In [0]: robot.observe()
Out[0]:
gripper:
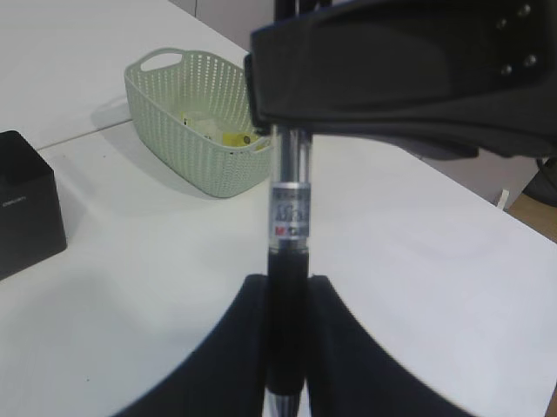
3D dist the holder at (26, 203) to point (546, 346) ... 53.6 centimetres
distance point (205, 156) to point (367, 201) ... 23.6 centimetres
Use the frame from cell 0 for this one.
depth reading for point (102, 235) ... 45.3 centimetres
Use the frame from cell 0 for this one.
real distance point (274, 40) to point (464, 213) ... 58.2 centimetres
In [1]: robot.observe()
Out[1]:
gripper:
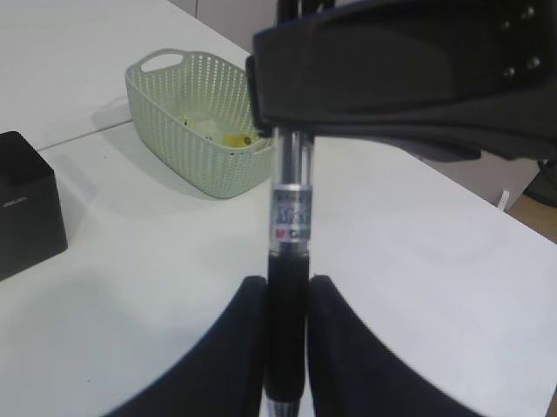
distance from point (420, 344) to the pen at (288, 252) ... 38.5 centimetres
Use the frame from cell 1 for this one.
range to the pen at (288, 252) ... 10.5 centimetres
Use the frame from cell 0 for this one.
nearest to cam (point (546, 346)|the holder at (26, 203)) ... the holder at (26, 203)
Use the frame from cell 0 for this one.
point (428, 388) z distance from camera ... 7.0 centimetres
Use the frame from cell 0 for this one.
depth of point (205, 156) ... 47.5 centimetres
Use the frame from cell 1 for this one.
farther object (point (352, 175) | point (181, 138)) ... point (352, 175)
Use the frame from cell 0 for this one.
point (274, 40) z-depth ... 9.3 centimetres
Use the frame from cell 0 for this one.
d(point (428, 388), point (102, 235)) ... 43.7 centimetres
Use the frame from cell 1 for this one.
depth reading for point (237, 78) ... 60.6 centimetres
